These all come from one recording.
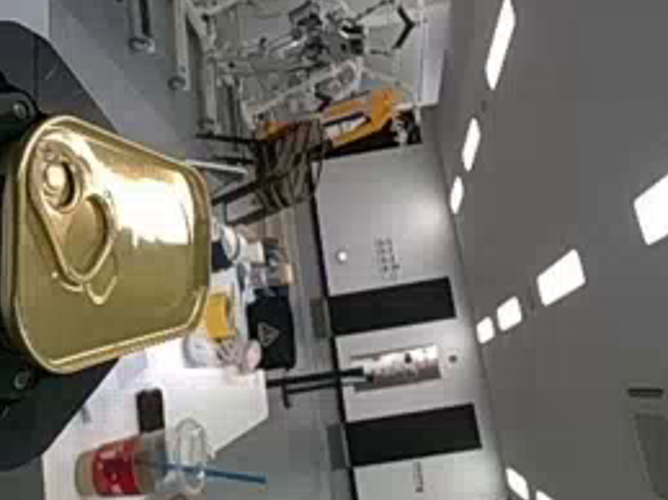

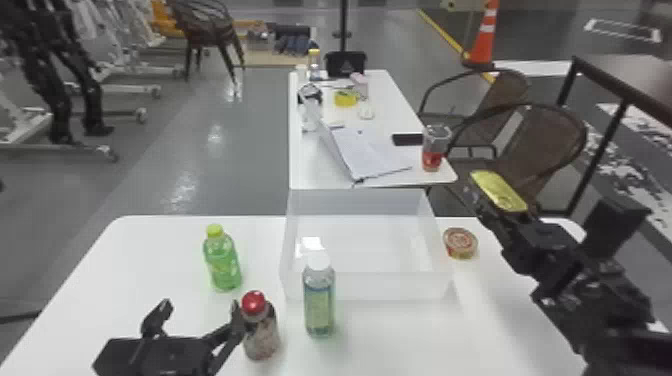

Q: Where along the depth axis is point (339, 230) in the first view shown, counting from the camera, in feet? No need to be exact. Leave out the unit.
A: 26
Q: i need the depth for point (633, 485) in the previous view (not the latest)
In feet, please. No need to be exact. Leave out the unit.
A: 13
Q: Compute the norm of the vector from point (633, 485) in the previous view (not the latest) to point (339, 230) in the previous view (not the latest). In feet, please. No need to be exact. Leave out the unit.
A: 16
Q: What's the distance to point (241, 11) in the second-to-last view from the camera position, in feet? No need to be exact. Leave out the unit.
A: 15
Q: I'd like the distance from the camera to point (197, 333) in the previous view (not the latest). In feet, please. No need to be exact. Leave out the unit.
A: 4
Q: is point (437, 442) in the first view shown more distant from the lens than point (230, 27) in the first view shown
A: Yep.
